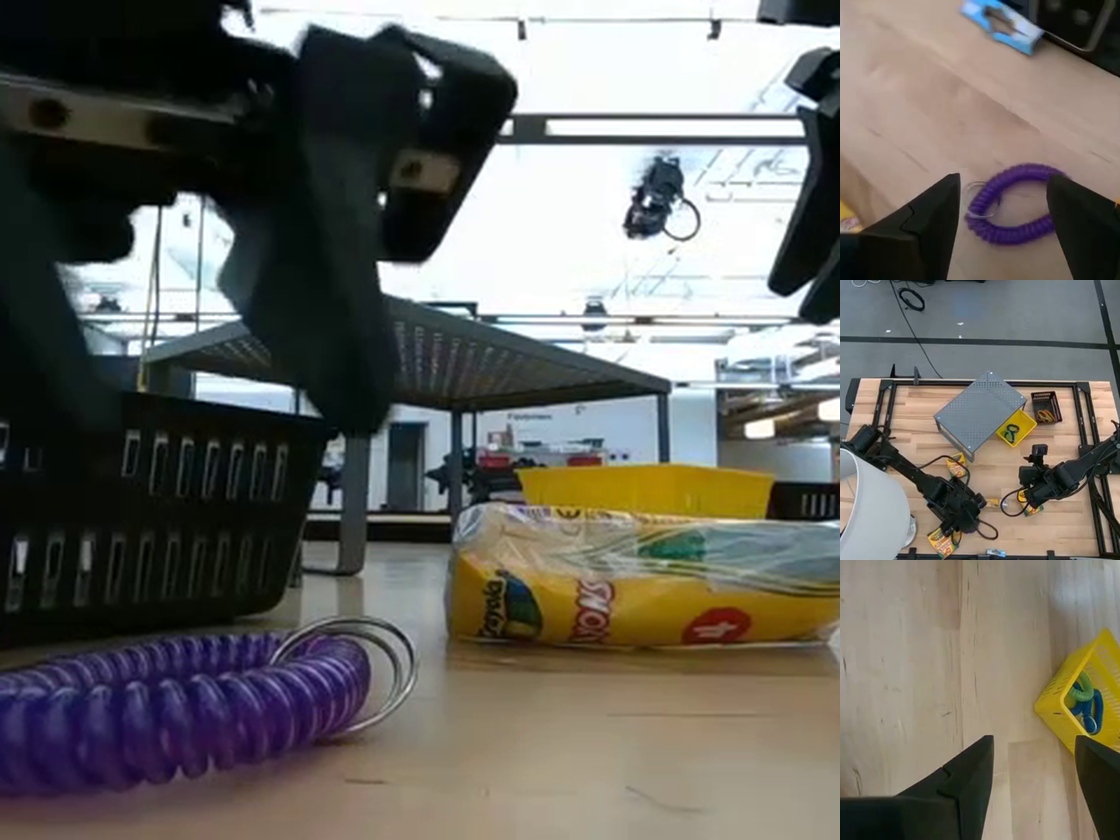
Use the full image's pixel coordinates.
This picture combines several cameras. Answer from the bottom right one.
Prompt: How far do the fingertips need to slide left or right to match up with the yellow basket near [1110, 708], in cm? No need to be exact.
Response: right by 11 cm

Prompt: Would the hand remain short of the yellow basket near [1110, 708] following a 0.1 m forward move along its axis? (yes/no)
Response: yes

